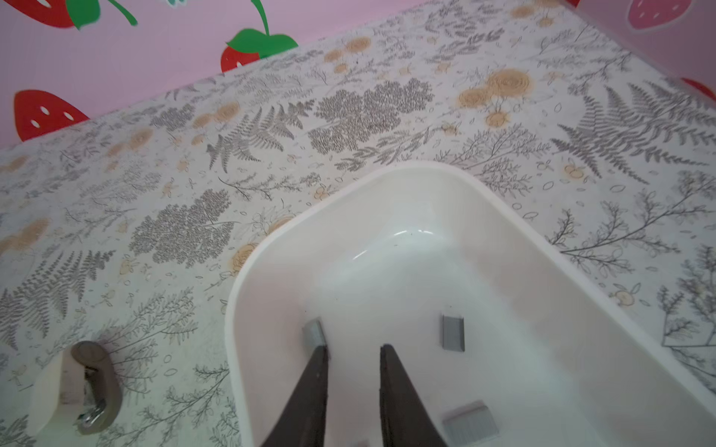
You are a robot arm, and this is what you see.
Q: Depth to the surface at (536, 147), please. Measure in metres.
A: 0.225 metres
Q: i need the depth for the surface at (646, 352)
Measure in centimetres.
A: 9.3 centimetres
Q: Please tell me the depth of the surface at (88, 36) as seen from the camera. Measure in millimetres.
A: 401 millimetres
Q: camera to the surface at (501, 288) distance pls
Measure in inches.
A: 6.4 inches
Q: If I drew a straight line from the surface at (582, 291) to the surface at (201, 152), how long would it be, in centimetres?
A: 39.3 centimetres
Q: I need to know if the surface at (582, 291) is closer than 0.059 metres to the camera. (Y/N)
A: N
